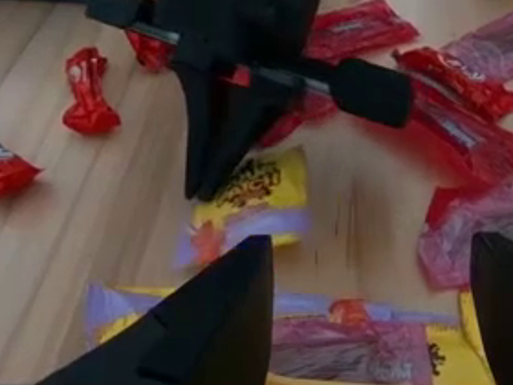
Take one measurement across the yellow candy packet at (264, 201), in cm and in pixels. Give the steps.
Physical span ~ 6.6 cm
Edge pixels: (191, 219), (307, 191)
Apparent span = sqrt((307 - 191)**2 + (219 - 191)**2) = 119 px
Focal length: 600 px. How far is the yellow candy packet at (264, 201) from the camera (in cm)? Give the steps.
Depth = focal length * physical span / apparent span = 600 * 6.6 / 119 = 33.3 cm
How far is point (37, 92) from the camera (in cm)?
42.0
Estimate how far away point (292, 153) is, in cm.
35.4
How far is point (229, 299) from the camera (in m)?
0.08
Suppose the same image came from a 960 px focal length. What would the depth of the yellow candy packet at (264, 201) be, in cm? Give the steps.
Depth = focal length * physical span / apparent span = 960 * 6.6 / 119 = 53.2 cm
